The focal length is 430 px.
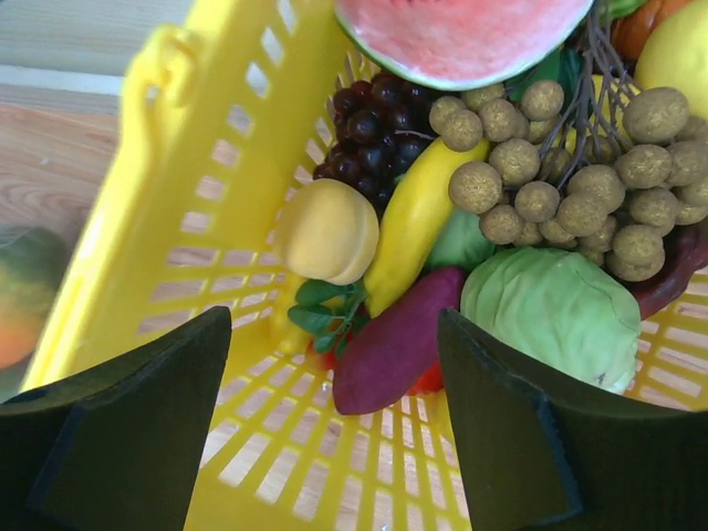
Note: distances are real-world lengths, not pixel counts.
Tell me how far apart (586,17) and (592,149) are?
71 millimetres

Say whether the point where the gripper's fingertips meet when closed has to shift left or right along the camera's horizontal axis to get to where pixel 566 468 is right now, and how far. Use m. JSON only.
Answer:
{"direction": "right", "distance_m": 0.038}

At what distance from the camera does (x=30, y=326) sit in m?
0.287

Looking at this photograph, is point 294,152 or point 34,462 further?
point 294,152

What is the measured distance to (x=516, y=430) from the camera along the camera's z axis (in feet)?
0.263

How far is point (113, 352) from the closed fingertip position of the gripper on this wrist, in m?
0.084

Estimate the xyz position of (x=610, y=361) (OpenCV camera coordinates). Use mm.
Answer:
(125, 47, 205)

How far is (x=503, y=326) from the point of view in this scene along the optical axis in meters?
0.220

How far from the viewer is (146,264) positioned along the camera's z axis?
0.157 m

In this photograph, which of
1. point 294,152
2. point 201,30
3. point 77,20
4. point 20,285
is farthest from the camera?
point 77,20

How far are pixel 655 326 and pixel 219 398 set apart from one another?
0.970ft

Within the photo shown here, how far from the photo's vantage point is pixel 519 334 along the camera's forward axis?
21.5 centimetres

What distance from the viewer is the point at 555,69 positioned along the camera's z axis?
245 mm

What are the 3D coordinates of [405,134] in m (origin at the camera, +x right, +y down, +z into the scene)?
(0.033, -0.078, 0.262)

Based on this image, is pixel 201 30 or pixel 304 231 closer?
pixel 201 30

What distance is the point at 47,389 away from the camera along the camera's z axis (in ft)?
0.258

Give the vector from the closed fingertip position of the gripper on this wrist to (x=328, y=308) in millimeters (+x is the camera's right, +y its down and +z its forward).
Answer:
(-9, 11, 144)

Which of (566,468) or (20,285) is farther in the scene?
(20,285)

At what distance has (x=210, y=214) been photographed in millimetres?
187

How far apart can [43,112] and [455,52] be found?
377 millimetres

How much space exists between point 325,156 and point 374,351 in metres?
0.134

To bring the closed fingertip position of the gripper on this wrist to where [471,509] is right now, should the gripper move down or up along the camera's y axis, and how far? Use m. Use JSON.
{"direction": "down", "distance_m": 0.044}

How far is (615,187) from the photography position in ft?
0.705

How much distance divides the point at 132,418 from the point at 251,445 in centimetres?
12.5

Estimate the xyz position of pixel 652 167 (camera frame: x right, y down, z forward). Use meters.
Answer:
(0.143, -0.045, 0.202)

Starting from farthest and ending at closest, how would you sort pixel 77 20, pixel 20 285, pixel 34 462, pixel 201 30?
pixel 77 20, pixel 20 285, pixel 201 30, pixel 34 462

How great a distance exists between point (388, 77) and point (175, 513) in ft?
0.782
